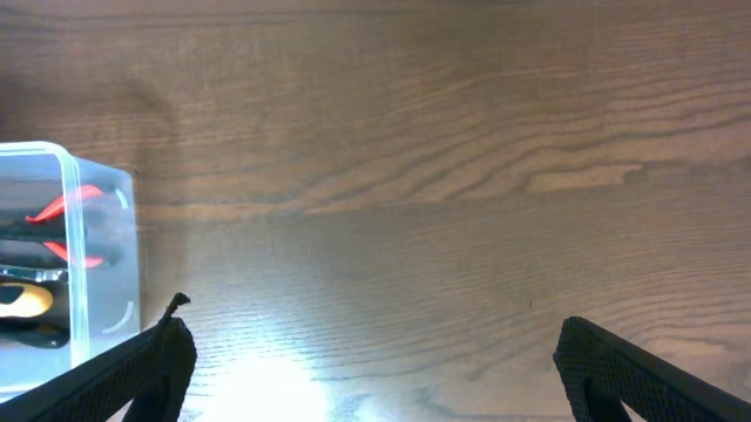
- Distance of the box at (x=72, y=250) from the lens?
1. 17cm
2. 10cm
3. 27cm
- 3
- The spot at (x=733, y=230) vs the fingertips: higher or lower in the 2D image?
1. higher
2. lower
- 1
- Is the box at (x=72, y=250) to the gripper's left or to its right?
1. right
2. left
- 2
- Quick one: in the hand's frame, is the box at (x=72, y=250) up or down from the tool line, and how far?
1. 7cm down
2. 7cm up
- 1
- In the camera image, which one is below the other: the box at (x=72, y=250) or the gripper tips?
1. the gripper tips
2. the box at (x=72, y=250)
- 1
